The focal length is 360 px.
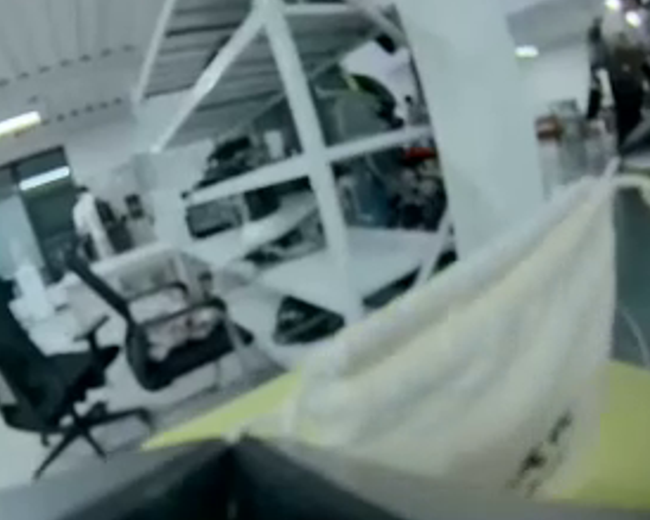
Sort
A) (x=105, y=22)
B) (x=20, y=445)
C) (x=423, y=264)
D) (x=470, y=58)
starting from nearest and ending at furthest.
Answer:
(x=470, y=58) < (x=423, y=264) < (x=20, y=445) < (x=105, y=22)

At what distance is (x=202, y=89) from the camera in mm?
1270

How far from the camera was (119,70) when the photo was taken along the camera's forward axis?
10.762 feet

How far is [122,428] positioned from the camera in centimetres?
151.9

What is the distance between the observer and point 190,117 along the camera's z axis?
1648mm

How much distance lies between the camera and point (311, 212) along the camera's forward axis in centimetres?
159.3

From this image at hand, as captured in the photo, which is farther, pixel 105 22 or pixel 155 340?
pixel 105 22

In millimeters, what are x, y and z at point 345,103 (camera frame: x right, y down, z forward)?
(78, -495, 1101)

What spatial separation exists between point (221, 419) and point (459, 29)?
112.4 centimetres

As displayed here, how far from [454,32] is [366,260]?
0.79m

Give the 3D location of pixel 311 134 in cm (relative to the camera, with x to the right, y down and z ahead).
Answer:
(-2.5, -32.5, 90.1)

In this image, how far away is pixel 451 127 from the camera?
105.6 centimetres

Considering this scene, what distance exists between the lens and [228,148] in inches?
76.36

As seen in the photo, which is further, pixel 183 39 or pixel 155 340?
pixel 183 39

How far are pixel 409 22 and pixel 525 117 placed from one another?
45.1 centimetres

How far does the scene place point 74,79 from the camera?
2.99m

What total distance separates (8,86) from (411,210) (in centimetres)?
412.1
